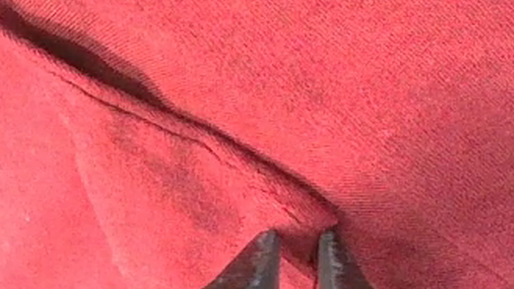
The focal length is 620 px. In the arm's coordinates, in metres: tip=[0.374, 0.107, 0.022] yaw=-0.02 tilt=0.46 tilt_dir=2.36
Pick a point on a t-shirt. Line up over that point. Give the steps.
T-shirt: at (322, 217)
Where the gripper would land: (297, 245)
Gap right in the image ≈ 0.007 m
Gap up in the image ≈ 0.009 m
Image right, in the arm's axes = (cos(yaw), sin(yaw)) = (cos(-0.02), sin(-0.02)) = (1.000, -0.020)
Image up, in the arm's axes = (-sin(yaw), cos(yaw)) = (0.020, 1.000)
Move = gap right × image right + gap up × image up = 0.007 × (1.000, -0.020) + 0.009 × (0.020, 1.000) = (0.007, 0.009) m
New position = tip + move = (0.374, 0.107) + (0.007, 0.009) = (0.381, 0.116) m
Distance to move = √(0.007² + 0.009²) = 0.011 m
Lined up before the move (within 0.02 m)? 0.011 < 0.02, so yes
